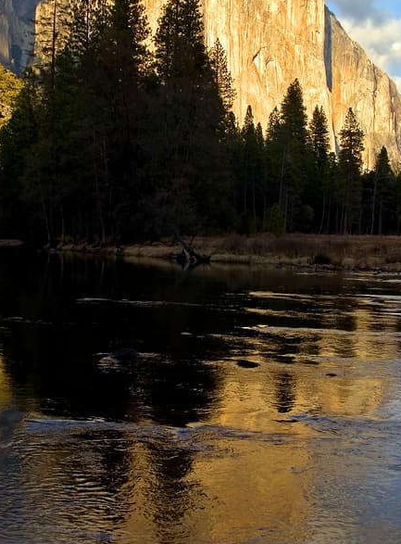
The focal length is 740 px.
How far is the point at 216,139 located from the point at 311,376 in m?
40.2

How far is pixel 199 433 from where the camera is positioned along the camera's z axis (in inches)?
345

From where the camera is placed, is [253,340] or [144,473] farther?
[253,340]

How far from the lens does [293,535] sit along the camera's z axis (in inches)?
238

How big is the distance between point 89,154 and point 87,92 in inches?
204

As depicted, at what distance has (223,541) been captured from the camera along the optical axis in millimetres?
5857

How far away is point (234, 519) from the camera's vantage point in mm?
6269

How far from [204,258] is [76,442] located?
127 feet

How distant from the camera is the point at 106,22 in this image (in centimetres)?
6271

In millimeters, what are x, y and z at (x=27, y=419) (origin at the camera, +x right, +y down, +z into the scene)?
(-2106, 1786, 9074)

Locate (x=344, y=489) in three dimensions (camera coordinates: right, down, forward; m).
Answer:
(1.36, 2.04, 7.02)

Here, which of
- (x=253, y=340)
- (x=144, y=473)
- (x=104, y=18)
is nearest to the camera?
(x=144, y=473)

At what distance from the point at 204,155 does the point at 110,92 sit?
36.8 ft

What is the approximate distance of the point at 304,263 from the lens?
44847 mm

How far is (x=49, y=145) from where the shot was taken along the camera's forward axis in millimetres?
58375

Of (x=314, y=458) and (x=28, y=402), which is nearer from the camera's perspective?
(x=314, y=458)

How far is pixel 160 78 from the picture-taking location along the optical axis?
203ft

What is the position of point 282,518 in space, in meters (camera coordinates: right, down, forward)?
(0.70, 2.08, 6.34)

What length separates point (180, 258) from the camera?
46903 mm

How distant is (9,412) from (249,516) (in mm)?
4122

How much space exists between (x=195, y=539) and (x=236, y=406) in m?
4.22

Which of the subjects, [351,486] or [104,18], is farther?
[104,18]

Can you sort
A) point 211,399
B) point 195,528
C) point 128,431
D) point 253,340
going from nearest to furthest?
point 195,528
point 128,431
point 211,399
point 253,340
